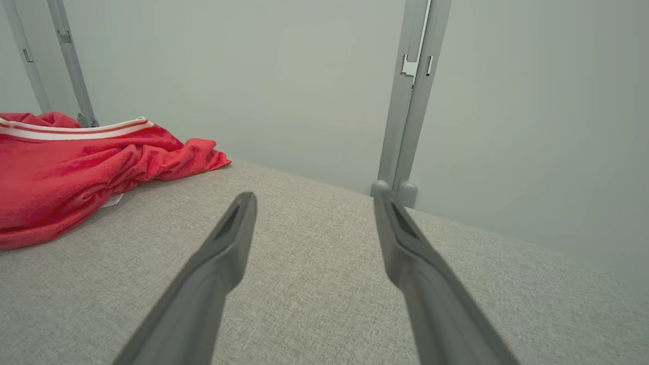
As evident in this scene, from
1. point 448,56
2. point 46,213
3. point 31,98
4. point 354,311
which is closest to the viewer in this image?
point 354,311

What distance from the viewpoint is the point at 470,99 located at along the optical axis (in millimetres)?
539

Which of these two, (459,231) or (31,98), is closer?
(459,231)

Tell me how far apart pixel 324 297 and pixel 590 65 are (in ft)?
1.756

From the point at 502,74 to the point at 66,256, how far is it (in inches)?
24.67

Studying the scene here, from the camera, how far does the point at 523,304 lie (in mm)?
235

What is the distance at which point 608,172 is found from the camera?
1.675 feet

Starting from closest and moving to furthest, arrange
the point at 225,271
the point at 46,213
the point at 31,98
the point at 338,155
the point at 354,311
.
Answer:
the point at 225,271
the point at 354,311
the point at 46,213
the point at 338,155
the point at 31,98

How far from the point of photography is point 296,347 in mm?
184

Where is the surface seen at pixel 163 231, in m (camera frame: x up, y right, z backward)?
(-0.045, -0.149, -0.267)

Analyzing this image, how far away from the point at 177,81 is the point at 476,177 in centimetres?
72.7

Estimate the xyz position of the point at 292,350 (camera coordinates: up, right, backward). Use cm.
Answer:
(-10.2, -1.9, -18.2)

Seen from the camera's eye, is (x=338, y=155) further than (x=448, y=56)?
Yes

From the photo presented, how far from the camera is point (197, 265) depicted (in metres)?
0.074

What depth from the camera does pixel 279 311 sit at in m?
0.204

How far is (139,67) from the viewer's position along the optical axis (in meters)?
0.754

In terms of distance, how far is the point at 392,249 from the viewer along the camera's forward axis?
85 millimetres

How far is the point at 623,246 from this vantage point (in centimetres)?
55.2

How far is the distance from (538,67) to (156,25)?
796mm

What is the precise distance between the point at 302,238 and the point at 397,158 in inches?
15.87

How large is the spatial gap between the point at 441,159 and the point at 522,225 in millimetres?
203

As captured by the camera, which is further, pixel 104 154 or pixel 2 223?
pixel 104 154

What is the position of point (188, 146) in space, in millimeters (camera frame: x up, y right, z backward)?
(46, -172, -366)
